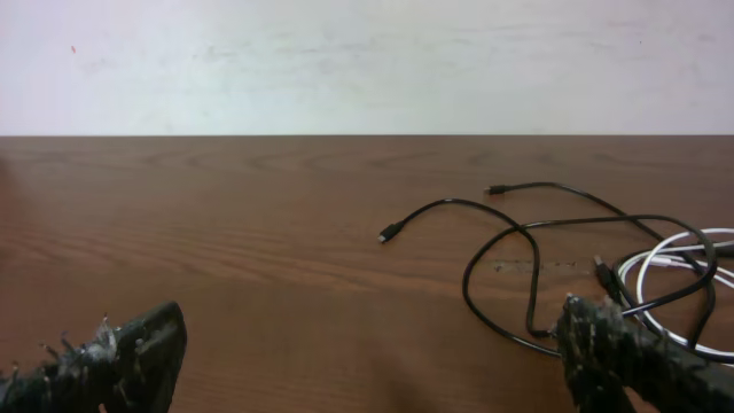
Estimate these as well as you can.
point (309, 98) behind point (401, 380) (depth) (cm) = 35
point (689, 254) depth (from camera) (cm) = 33
point (467, 148) camera depth (cm) = 55
